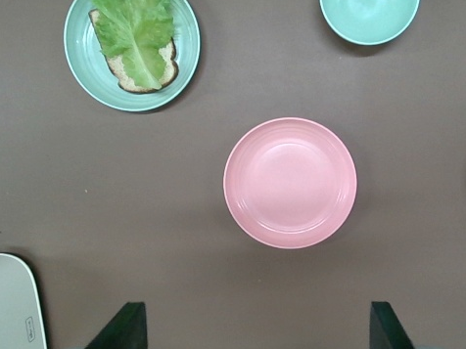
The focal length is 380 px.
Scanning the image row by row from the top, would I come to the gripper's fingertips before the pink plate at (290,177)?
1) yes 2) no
2
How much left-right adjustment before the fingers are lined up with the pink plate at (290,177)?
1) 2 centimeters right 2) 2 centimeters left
1
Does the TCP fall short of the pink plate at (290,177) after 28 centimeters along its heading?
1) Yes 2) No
1
